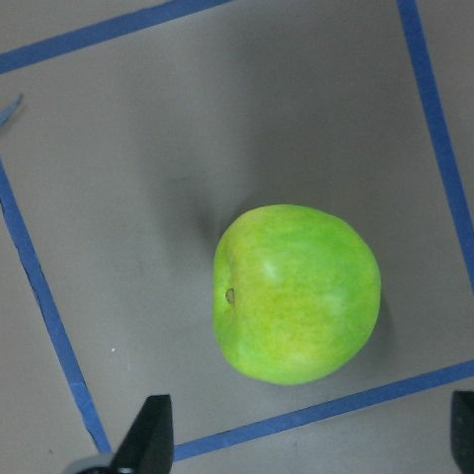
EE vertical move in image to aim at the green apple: up
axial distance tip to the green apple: 26mm
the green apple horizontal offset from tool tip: 3mm left
